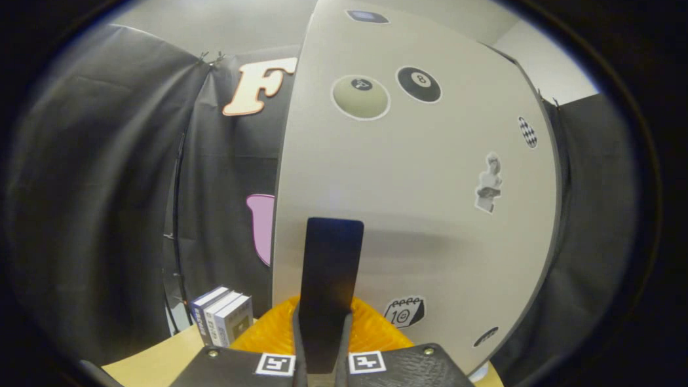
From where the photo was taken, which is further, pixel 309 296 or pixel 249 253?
pixel 249 253

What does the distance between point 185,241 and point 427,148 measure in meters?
0.784

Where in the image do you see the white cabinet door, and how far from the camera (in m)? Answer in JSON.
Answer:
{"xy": [424, 219], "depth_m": 0.144}

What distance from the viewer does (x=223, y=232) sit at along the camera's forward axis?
0.612 metres

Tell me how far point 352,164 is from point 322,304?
98 mm

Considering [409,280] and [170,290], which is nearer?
[409,280]

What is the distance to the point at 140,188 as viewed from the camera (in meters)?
0.436

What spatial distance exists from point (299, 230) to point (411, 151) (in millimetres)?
97

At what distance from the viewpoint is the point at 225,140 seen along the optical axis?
63.4 centimetres

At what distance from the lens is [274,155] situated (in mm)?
620

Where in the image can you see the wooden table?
(162, 368)

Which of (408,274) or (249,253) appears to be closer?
(408,274)

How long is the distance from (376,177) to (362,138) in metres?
0.030

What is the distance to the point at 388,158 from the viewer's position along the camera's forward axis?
139mm

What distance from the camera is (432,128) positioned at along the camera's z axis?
0.478 feet

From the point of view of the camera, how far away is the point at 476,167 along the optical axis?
0.153 meters

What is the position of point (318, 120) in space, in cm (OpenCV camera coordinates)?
(-1.6, -5.4, 13.1)

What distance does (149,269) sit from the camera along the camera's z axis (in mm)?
449

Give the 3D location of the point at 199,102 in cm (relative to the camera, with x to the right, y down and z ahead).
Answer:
(-53.3, -42.3, 61.7)
